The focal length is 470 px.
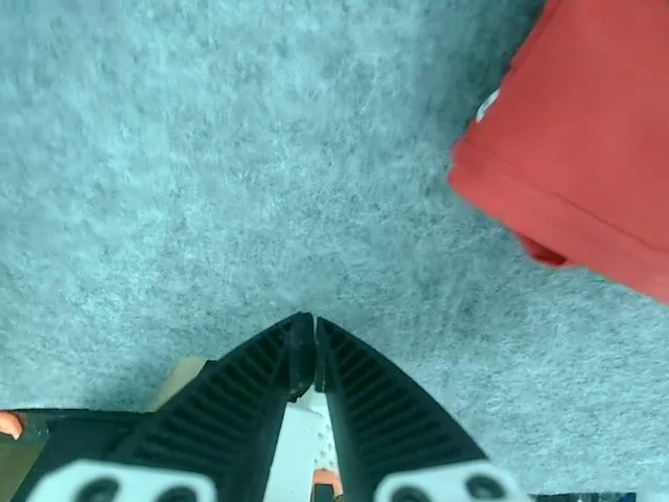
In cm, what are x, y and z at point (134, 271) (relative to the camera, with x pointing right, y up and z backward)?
(-9.6, -0.9, -21.5)

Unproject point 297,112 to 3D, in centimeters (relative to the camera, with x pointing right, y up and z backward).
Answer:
(-1.7, 4.9, -16.7)

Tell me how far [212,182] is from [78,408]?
18.5 cm

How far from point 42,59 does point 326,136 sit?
10.2 centimetres

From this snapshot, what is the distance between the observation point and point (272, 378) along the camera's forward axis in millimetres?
105

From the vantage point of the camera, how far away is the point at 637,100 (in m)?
0.134

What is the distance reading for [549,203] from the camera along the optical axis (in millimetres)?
147

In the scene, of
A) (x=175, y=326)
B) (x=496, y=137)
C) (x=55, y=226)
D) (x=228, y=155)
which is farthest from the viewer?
(x=175, y=326)

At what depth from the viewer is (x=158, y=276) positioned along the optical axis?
0.216 meters

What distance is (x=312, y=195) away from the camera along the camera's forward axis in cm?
18.5

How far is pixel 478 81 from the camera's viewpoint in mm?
157

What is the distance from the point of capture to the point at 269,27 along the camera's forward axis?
152 mm

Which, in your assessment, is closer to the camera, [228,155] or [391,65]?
[391,65]

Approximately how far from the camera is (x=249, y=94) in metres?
0.165

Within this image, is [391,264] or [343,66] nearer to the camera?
[343,66]

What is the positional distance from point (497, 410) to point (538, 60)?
181mm

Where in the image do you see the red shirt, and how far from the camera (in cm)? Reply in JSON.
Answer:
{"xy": [585, 157], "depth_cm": 14.0}

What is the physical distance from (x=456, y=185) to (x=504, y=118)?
0.025m
